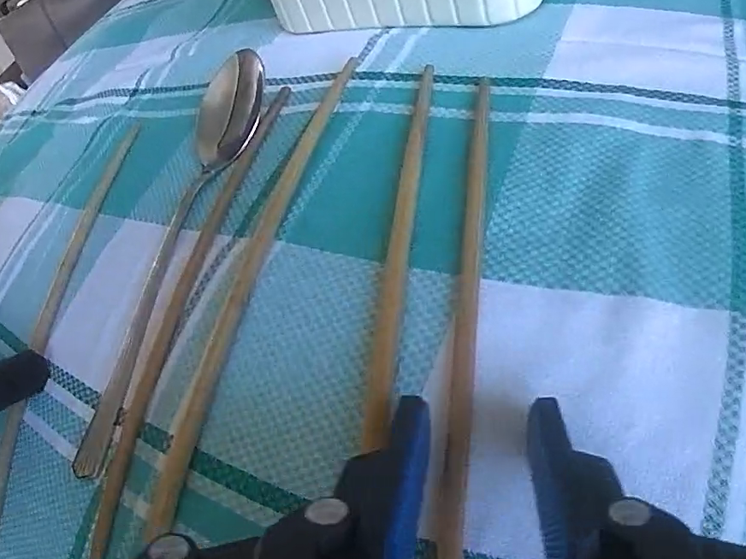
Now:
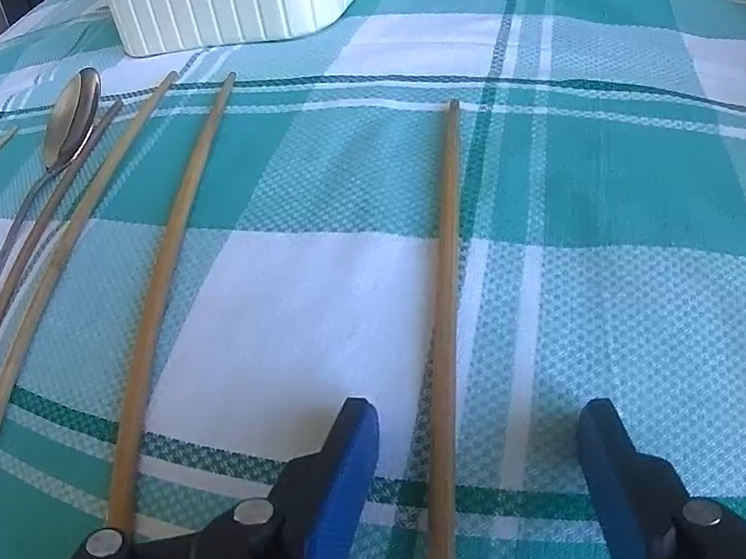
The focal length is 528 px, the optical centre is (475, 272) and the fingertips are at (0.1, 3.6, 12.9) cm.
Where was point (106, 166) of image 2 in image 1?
[287, 172]
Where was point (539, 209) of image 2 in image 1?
out of view
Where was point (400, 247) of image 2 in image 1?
[677, 319]
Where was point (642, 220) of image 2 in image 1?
out of view
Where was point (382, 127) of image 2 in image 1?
[630, 156]
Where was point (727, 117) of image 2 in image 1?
out of view
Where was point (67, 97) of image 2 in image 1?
[223, 81]
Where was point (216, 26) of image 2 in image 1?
[397, 6]
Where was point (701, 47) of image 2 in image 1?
out of view
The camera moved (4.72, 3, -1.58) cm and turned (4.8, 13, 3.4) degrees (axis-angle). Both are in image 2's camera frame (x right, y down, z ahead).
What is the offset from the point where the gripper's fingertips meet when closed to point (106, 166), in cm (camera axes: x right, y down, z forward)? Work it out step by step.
In image 1: (287, 172)
Lens distortion: too large to triangulate
Depth ≈ 18.6 cm
Right of the camera ≈ -16.2 cm
Down from the camera ≈ -4.7 cm
Offset = (right, down, depth) − fingertips = (-16.2, -4.7, 18.6) − (0.1, 3.6, 12.9) = (-16.3, -8.3, 5.7) cm
Between the fingers? no
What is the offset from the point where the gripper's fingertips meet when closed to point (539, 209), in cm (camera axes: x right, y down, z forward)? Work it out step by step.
In image 1: out of view, so can't triangulate
Depth ≈ 17.1 cm
Right of the camera = (x − centre x) × depth / focal length = (539 − 475) × 17.1 / 528 = 2.1 cm
Down from the camera = (y − centre y) × depth / focal length = (209 − 272) × 17.1 / 528 = -2.0 cm
Offset = (right, down, depth) − fingertips = (2.1, -2.0, 17.1) − (0.1, 3.6, 12.9) = (2.0, -5.6, 4.2) cm
Between the fingers? no
